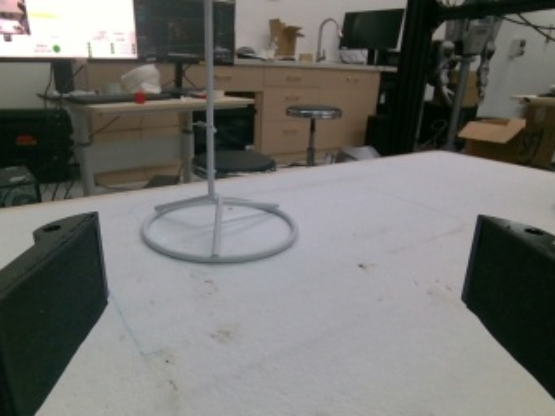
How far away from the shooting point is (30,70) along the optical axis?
8.150 ft

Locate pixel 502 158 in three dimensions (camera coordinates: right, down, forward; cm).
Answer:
(123.4, -27.3, 217.8)

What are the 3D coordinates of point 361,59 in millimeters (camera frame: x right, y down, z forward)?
(771, -1376, 3560)

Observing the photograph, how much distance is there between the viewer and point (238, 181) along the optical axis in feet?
1.592

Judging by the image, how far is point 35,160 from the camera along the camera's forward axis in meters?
2.365

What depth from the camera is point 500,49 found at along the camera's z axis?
3903mm

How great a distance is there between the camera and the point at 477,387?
7.24 inches

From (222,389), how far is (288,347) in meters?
0.044

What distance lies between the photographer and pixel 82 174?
170.5 centimetres

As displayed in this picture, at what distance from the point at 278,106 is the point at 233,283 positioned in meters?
2.811

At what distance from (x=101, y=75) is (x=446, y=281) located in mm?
2051

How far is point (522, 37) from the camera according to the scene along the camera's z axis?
3.789 meters

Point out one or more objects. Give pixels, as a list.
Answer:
- white wire stand [219, 231]

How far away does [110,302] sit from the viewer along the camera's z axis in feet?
0.736

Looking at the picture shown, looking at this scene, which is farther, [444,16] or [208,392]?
[444,16]

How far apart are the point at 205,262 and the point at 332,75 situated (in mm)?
3107

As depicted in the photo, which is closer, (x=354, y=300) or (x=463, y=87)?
(x=354, y=300)

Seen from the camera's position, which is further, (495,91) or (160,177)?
(495,91)
